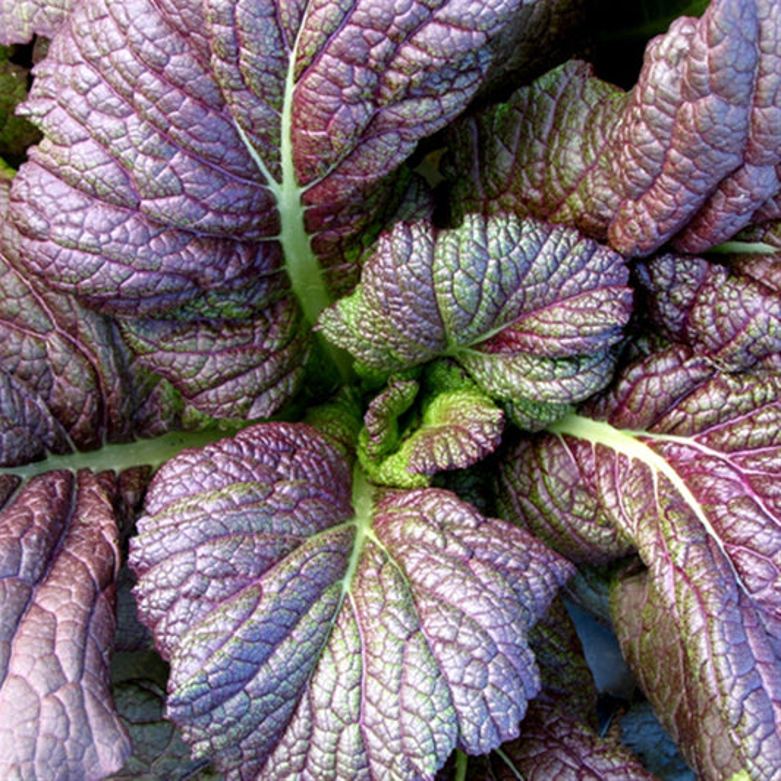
Question: At what distance from the camera does the surface at (358, 668) appear? Answer in a sentence.
Answer: From the lens, the surface at (358, 668) is about 15.2 inches away.

Question: Is the surface at (123, 78) further away from the camera than the surface at (449, 365)?
Answer: Nope

Question: How far does the crinkled leaf near (334, 613) lie from the point of view of this shot? Answer in a sentence.
Answer: The z-distance from the camera to the crinkled leaf near (334, 613) is 15.5 inches.

Question: Distance of the surface at (100, 107) from the lens? Answer in a sentence.
Answer: The surface at (100, 107) is at a depth of 15.3 inches.

Question: I need the actual distance from the surface at (358, 668) to the crinkled leaf near (334, 613), not the on-screen one. Reply in plain English.
Answer: Straight-line distance, the surface at (358, 668) to the crinkled leaf near (334, 613): 0.7 inches.

